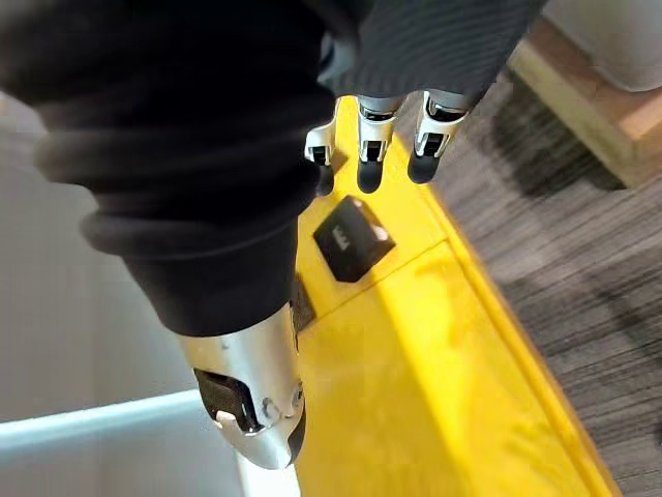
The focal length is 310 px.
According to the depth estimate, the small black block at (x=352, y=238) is 509 millimetres from the camera.
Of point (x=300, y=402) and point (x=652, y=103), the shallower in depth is point (x=300, y=402).
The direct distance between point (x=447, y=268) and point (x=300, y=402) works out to 371 millimetres.
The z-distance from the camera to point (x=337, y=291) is 536 millimetres.
